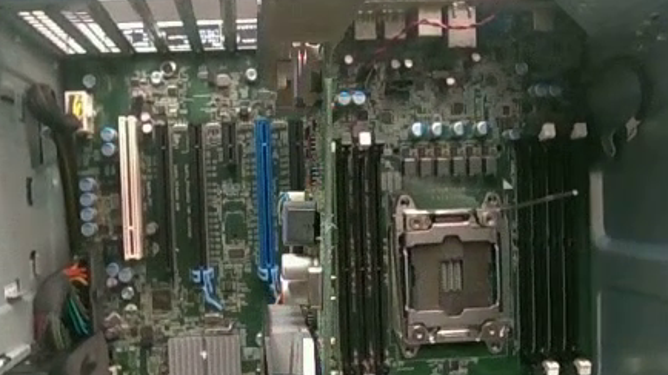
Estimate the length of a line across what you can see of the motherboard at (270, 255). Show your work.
Physical span ≈ 31.1 cm
Opposite edges: (86, 263), (585, 242)
Span in the image = √((585 − 86)² + (263 − 242)²) = 499 px
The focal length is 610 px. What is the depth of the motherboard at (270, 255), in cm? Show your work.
Depth = focal length × physical span / span in the image = 610 × 31.1 / 499 = 38.0 cm
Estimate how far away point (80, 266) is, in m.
0.350
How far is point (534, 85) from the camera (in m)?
0.380
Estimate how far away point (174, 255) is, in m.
0.372
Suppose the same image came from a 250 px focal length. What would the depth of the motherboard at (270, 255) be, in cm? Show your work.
Depth = focal length × physical span / span in the image = 250 × 31.1 / 499 = 15.6 cm
